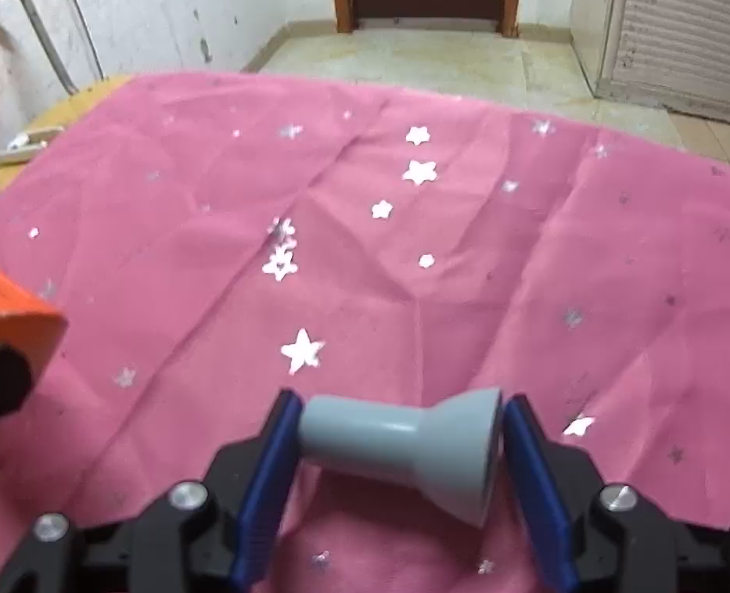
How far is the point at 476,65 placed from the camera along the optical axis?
6.083 feet

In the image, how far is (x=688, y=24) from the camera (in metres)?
1.26

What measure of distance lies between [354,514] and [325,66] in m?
2.15

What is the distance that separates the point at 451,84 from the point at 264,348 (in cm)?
185.7

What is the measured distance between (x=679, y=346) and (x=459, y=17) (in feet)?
7.96

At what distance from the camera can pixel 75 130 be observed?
28.1 cm

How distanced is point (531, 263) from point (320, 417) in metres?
0.10

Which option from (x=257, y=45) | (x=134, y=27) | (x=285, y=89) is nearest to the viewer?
(x=285, y=89)

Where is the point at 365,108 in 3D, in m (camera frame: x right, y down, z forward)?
(-0.001, -0.098, 0.239)

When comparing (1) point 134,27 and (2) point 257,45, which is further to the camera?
(2) point 257,45

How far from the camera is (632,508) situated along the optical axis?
0.07 m

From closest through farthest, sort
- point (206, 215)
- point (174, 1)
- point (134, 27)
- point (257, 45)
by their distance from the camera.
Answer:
point (206, 215)
point (134, 27)
point (174, 1)
point (257, 45)

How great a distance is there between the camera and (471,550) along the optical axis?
108 millimetres

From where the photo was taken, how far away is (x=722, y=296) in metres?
0.14

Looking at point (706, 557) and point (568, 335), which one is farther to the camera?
point (568, 335)

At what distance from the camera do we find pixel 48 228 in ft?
0.69

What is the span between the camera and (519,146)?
0.21 m

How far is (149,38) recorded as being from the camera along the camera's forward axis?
4.153 ft

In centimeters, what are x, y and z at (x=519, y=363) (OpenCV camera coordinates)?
(4.7, 2.1, 14.1)

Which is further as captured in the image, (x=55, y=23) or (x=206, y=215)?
(x=55, y=23)

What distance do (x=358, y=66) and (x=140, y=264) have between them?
2.02m

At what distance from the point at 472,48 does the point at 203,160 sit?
2.13 metres

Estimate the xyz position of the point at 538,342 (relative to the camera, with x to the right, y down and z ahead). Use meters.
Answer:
(0.054, 0.015, 0.144)
